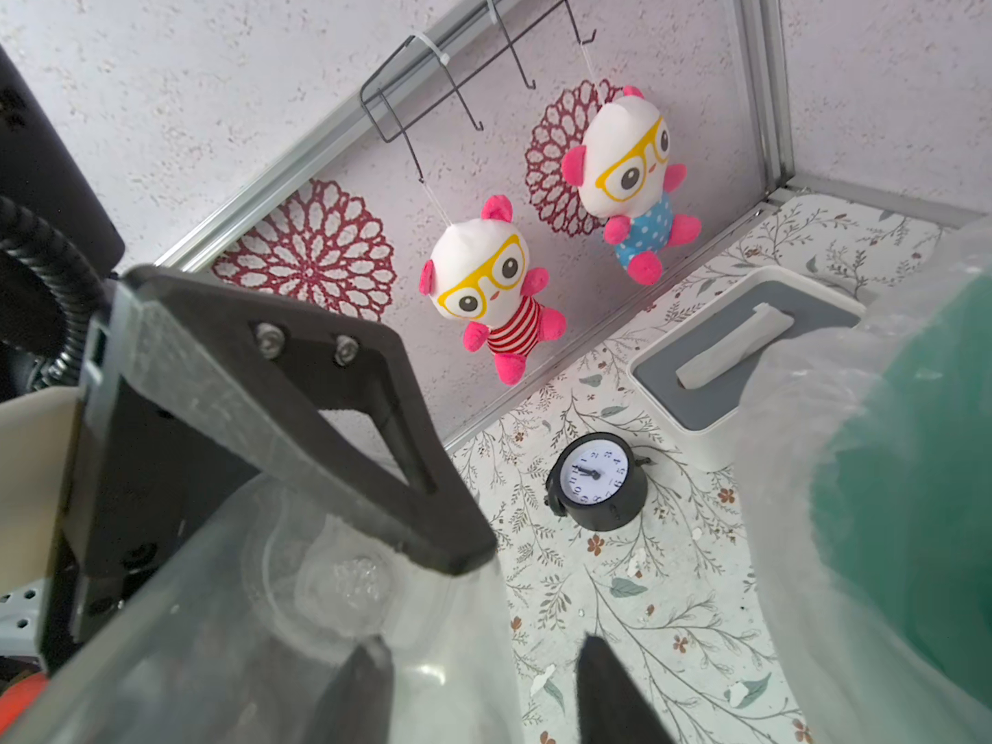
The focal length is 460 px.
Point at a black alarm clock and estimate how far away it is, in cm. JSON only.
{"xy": [596, 484], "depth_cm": 45.0}
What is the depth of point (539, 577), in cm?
46.7
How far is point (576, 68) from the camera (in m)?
0.531
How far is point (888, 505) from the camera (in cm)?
15.3
